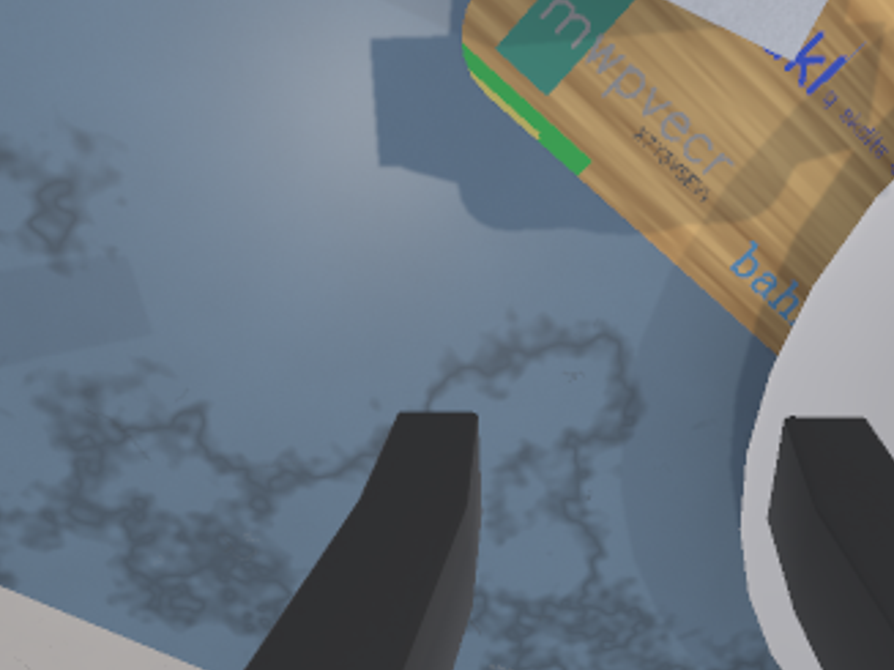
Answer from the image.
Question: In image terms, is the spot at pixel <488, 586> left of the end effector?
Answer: Yep

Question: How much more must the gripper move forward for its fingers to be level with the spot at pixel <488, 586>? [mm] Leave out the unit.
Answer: 76

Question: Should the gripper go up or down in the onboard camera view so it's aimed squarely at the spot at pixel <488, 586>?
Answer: down

